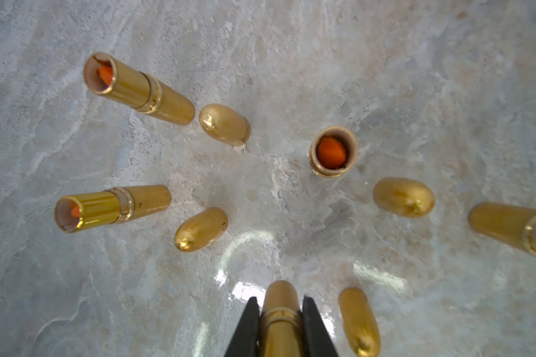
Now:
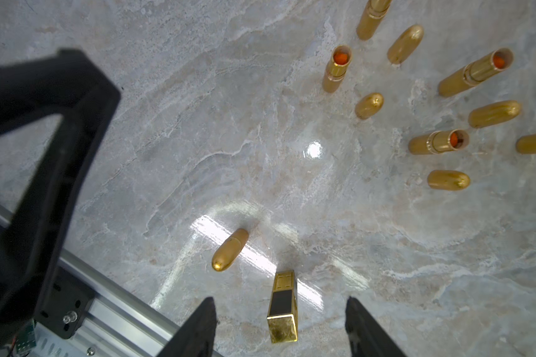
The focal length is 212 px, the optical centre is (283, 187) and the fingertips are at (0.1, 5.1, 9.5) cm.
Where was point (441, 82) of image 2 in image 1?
[313, 153]
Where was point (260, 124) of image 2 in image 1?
[91, 272]
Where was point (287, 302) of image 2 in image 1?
out of view
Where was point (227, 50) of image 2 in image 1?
[29, 188]
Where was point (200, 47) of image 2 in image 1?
[0, 192]
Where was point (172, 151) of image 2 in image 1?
[6, 327]
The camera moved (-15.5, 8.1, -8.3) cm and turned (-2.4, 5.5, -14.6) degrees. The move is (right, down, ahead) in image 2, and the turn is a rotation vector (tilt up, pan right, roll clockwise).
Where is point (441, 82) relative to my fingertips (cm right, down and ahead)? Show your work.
Same point in image 1: (313, 153)
Lens distortion: small
Without the rotation = (313, 153) rotated by (2.4, -5.5, 14.6) degrees = (301, 150)
Parallax in x = 301 - 441 = -140 px
Pixels from centre = 301 - 283 = 18 px
Depth = (focal length × move right - pixels from centre × move ahead) / parallax = (212 × (-15.5) - 18 × (-8.3)) / (-140) = (-3286 - (-149.4)) / (-140) = -3136.6 / (-140) = 22.4 cm
Right of the camera ≈ 16.8 cm
Down from the camera ≈ -10.5 cm
From the fingertips = (right, down, depth) - fingertips = (16.8, -10.5, 22.4) - (0.1, 5.1, 9.5) = (16.7, -15.6, 12.9) cm
Would closing now pinch that exact spot? no
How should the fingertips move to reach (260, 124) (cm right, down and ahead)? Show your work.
Same point in image 1: (91, 272)
Lens distortion: small
Without the rotation = (91, 272) rotated by (2.4, -5.5, 14.6) degrees = (37, 212)
Parallax in x = 37 - 260 = -223 px
Pixels from centre = 37 - 283 = -246 px
Depth = (focal length × move right - pixels from centre × move ahead) / parallax = (212 × (-15.5) - (-246) × (-8.3)) / (-223) = (-3286 - 2041.8) / (-223) = -5327.8 / (-223) = 23.9 cm
Right of the camera ≈ -2.6 cm
Down from the camera ≈ -6.7 cm
From the fingertips = (right, down, depth) - fingertips = (-2.6, -6.7, 23.9) - (0.1, 5.1, 9.5) = (-2.7, -11.8, 14.4) cm
Would closing now pinch that exact spot? no
